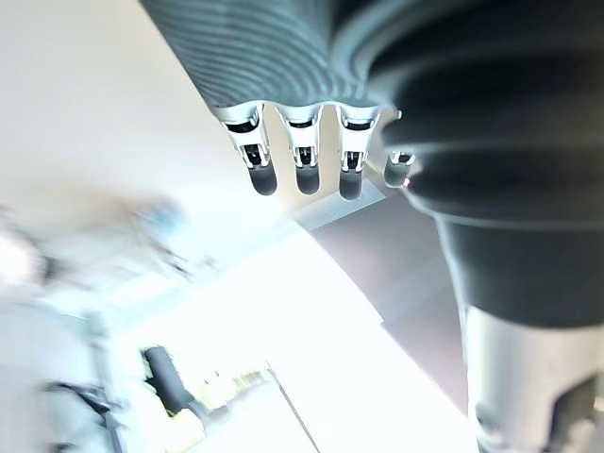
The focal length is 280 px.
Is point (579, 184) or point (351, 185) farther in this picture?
point (351, 185)

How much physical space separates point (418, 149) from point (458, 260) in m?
0.03

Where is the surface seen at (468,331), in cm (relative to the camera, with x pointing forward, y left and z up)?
(8.4, -4.6, -2.8)

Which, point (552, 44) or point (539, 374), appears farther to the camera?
point (539, 374)

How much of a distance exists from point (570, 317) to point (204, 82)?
0.11 m

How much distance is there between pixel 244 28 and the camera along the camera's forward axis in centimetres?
6.5

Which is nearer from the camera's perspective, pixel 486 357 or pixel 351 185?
pixel 486 357

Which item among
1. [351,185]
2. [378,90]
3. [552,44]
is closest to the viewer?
[552,44]

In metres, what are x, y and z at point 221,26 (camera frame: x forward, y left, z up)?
(0.065, 0.020, 0.047)

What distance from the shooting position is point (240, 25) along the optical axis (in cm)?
6.4

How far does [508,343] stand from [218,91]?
0.348 ft

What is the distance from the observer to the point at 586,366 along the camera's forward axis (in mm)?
72

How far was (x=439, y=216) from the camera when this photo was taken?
71mm

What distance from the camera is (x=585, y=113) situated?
49 millimetres

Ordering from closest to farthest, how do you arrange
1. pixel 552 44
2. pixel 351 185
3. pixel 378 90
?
1. pixel 552 44
2. pixel 378 90
3. pixel 351 185

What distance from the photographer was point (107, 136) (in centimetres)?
113.4

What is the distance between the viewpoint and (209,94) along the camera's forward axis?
0.280ft

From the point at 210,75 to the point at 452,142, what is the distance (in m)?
0.06

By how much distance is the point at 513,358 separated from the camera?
0.08 m

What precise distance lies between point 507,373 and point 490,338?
0.01 metres

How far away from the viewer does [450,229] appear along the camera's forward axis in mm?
71

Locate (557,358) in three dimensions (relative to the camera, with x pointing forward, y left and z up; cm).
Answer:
(7.1, -6.2, -3.1)
